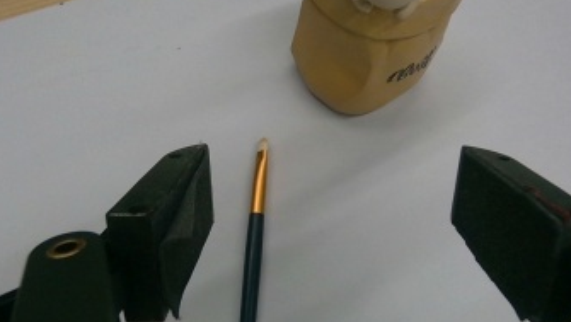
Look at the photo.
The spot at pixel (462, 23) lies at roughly 25 cm from the camera.
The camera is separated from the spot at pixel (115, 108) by 22 cm.
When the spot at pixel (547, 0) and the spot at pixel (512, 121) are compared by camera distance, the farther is the spot at pixel (547, 0).
